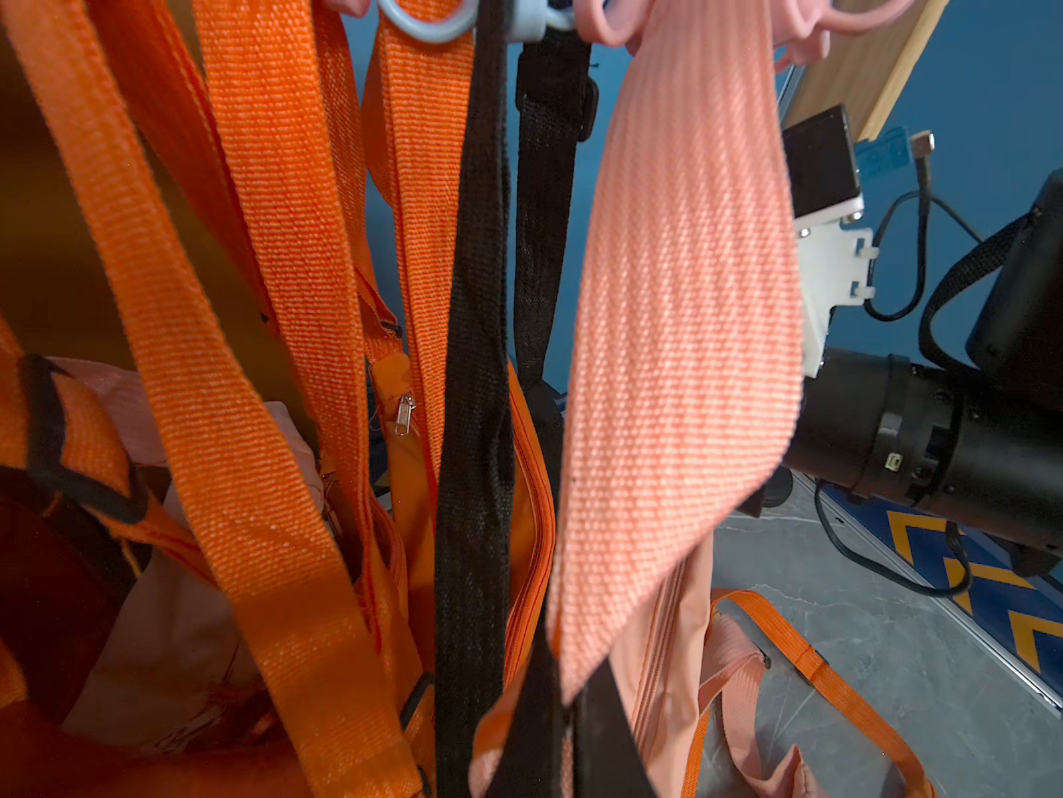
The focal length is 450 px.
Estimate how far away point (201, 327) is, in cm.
8.8
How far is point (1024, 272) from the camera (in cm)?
15.2
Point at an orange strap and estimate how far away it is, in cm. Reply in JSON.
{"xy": [259, 527], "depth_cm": 10.5}
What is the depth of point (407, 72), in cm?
12.5
